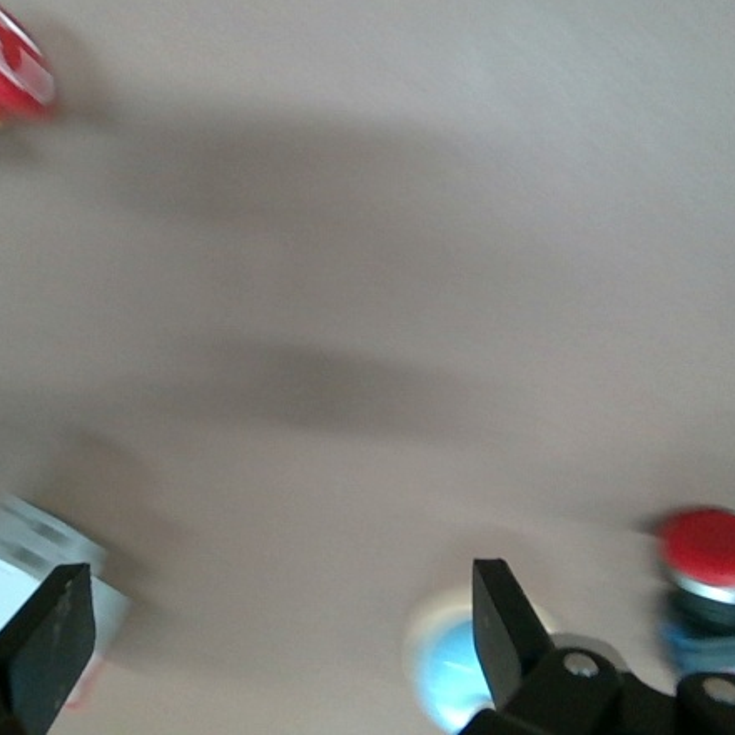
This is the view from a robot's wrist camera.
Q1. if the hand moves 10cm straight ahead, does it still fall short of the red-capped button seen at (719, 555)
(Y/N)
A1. N

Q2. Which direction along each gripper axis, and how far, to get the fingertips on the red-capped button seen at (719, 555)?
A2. right: 15.4cm; down: 2.7cm; forward: 6.4cm

